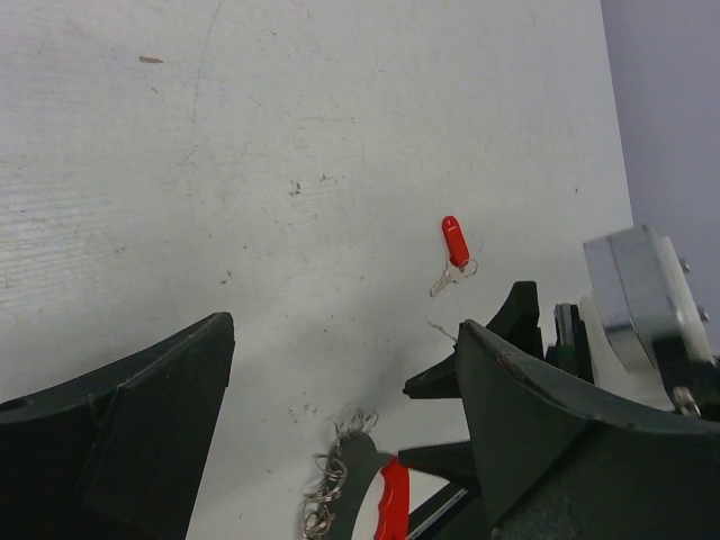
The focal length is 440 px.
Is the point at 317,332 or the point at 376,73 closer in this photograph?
the point at 317,332

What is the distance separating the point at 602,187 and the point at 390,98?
16.67 inches

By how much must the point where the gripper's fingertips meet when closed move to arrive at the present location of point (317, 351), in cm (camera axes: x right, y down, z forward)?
(-2.3, 3.6, 15.9)

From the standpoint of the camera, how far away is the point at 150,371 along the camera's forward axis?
93 millimetres

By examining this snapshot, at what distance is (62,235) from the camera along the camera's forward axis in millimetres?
217

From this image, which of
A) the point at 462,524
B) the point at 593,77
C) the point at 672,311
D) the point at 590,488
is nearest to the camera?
the point at 590,488

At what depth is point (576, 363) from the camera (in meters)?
0.189

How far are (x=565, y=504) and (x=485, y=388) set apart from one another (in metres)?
0.045

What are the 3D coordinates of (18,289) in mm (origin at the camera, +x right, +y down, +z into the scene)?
(-159, 7, 205)

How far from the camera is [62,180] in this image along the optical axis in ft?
0.715

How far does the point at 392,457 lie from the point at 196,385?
0.262 m

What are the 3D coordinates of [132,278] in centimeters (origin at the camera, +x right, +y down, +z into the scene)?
(-12.1, 0.2, 23.6)

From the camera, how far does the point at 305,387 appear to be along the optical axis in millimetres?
301

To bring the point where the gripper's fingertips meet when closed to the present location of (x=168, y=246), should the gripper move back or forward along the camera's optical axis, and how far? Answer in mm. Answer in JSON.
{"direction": "forward", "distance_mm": 99}

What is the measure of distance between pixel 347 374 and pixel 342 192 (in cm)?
13.3

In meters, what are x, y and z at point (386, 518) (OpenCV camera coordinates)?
(0.022, 0.183, 0.330)

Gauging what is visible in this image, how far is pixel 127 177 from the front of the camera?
0.778 ft

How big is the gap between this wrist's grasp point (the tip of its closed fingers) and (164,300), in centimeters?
14.1

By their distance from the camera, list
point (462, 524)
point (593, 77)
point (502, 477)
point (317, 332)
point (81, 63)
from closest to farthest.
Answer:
point (502, 477), point (81, 63), point (317, 332), point (462, 524), point (593, 77)

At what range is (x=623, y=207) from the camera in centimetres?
68.6

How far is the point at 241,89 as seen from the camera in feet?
0.927

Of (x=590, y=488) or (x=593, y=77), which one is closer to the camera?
(x=590, y=488)

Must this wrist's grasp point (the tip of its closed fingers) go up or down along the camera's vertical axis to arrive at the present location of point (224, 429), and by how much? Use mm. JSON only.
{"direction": "down", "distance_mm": 75}

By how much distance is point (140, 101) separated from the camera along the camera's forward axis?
0.797ft

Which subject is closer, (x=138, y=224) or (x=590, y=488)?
(x=590, y=488)

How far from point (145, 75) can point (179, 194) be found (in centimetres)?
6.8

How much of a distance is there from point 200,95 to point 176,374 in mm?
215
